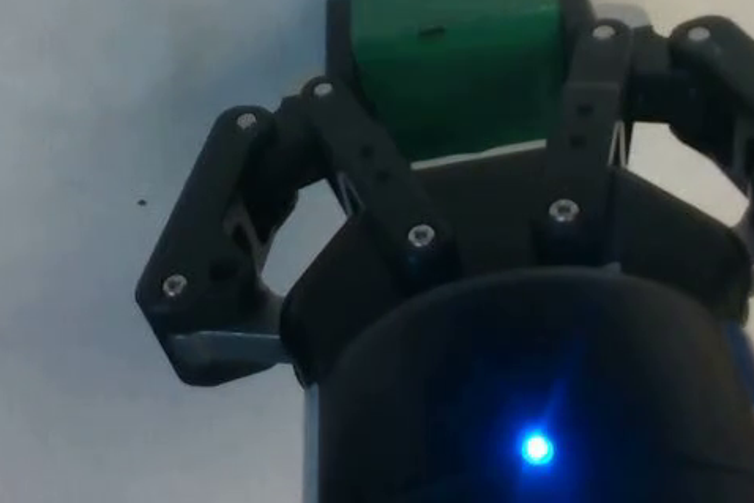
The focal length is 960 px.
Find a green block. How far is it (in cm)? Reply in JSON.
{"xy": [455, 46], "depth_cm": 21.9}
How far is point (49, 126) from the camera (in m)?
0.309
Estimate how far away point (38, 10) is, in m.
0.283
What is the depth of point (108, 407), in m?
0.396
